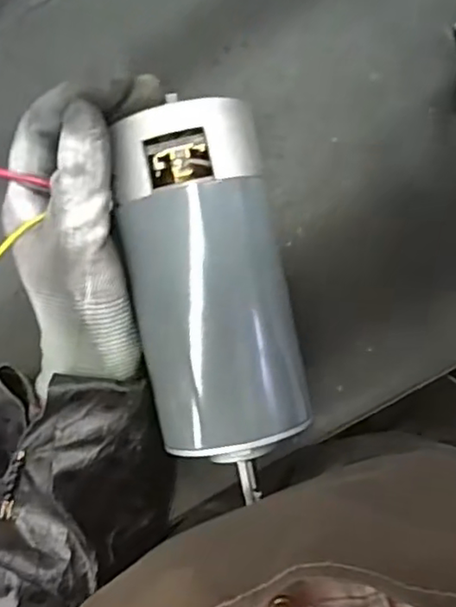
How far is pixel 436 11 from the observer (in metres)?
0.37

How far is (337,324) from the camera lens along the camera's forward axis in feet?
1.25

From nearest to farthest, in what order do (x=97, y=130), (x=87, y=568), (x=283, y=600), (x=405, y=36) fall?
1. (x=283, y=600)
2. (x=97, y=130)
3. (x=87, y=568)
4. (x=405, y=36)

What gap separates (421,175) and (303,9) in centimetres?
11.4

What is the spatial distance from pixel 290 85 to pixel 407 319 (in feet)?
0.49

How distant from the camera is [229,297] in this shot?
32.6 cm

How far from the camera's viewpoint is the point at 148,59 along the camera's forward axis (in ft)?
1.22

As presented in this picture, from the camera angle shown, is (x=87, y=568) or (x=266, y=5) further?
(x=266, y=5)

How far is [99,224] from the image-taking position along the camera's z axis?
300 millimetres

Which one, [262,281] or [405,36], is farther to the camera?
[405,36]

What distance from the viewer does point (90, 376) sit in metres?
0.32

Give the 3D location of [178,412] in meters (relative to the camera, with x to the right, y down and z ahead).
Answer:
(-0.026, 0.057, 0.325)

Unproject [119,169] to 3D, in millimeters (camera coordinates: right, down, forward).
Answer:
(-52, -62, 305)

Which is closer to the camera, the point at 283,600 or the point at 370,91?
the point at 283,600

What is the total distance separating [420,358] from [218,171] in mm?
168

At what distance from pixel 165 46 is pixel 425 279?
0.660 ft

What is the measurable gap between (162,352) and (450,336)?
0.567 ft

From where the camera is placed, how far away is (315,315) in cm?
38.2

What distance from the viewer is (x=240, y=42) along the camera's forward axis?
373 millimetres

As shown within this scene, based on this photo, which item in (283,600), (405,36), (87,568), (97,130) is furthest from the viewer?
(405,36)

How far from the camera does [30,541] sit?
315 mm

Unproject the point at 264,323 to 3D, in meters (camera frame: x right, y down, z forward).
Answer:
(0.018, 0.011, 0.324)

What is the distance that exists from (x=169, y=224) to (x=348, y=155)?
0.396ft
